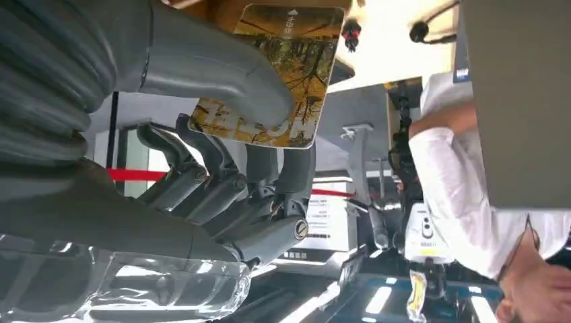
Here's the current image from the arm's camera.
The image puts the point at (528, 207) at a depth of 0.2m.
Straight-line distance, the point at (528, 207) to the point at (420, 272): 1.8m.
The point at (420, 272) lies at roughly 1.8m from the camera.
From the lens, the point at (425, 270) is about 1.8m away.
